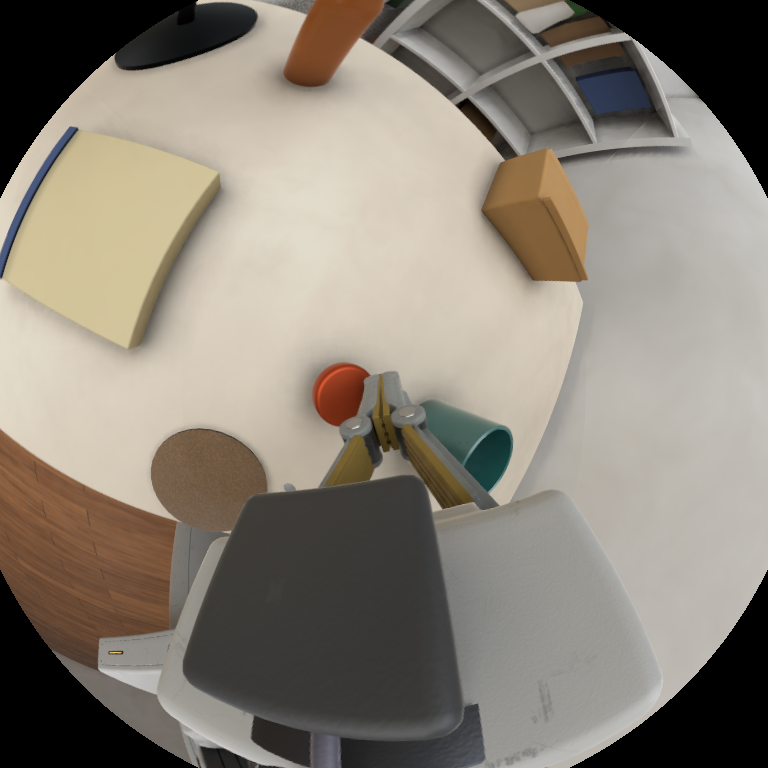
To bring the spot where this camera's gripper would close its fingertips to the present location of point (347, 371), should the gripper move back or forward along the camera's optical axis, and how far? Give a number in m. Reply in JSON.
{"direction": "forward", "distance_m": 0.020}

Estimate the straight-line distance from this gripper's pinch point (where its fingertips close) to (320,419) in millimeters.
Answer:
84

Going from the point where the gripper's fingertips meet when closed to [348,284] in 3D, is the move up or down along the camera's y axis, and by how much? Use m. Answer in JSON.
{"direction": "up", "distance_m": 0.096}

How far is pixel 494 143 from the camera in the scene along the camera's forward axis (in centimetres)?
96.4

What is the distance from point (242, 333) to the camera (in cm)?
17.6

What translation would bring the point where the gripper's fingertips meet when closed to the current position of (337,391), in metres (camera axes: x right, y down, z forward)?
(-0.036, -0.004, 0.019)

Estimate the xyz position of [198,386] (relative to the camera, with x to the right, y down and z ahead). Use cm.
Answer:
(-14.6, 0.2, 16.6)

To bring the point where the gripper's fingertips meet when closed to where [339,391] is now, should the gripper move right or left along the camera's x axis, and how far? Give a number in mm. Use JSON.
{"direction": "left", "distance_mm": 34}

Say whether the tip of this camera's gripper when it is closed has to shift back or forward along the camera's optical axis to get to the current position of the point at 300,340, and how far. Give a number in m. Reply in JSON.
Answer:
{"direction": "forward", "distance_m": 0.029}

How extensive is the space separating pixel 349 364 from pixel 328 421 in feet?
0.15

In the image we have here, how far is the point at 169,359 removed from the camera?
14.9 cm

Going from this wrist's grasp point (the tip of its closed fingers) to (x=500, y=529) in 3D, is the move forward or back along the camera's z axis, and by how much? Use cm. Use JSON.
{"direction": "back", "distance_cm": 13.1}

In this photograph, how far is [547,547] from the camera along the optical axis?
3.4 cm

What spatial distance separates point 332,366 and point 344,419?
43mm

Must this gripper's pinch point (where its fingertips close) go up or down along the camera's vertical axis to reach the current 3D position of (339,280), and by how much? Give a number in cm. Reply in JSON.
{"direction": "up", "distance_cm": 9.8}

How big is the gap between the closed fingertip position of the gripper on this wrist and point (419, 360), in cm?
10.8

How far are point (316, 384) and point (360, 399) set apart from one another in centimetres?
3.7

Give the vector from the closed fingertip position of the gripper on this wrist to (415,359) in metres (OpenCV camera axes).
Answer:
(0.032, -0.035, 0.093)

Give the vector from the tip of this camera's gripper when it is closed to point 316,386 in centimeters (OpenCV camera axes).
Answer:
(-5.1, -0.7, 1.5)

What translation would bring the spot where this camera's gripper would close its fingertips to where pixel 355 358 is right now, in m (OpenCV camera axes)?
(-0.027, -0.032, 0.059)
